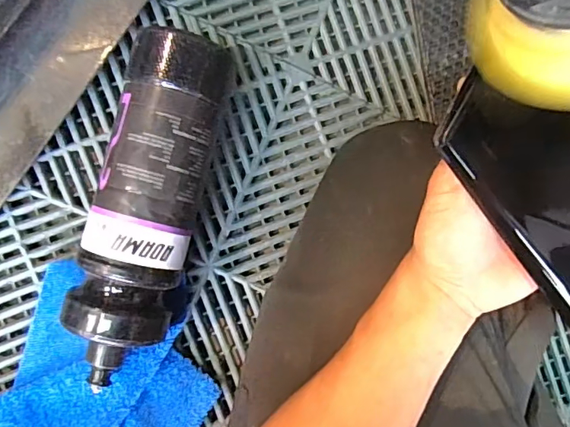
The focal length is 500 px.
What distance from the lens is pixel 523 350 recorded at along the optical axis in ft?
1.266

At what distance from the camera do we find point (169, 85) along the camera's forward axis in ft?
1.210

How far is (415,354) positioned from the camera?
0.994 ft

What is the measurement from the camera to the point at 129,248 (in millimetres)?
356

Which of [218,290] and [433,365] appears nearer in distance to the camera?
[433,365]

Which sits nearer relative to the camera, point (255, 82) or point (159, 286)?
point (159, 286)

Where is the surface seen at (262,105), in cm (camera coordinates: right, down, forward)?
(-2.1, -9.9, 45.4)

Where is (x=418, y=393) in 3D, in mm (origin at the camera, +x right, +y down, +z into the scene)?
(82, 111, 305)

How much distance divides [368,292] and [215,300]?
17.1cm

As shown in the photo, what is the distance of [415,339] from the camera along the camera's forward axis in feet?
0.994

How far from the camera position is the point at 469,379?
0.350 meters

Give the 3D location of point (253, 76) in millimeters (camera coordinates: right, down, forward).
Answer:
(-29, -125, 452)

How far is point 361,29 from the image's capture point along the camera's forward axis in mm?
469

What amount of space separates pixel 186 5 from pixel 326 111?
0.157 metres

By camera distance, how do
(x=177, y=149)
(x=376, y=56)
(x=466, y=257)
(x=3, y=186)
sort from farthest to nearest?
(x=376, y=56) → (x=3, y=186) → (x=177, y=149) → (x=466, y=257)

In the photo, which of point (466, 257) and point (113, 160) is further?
point (113, 160)

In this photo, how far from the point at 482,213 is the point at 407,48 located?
25.0 cm

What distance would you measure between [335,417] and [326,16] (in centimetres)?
34.9

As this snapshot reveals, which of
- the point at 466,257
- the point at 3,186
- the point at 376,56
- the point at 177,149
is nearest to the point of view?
the point at 466,257

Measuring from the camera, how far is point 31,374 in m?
0.407

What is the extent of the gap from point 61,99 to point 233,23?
0.164 m

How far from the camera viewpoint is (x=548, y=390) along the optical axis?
0.505 m

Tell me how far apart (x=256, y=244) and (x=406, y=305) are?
18.7cm
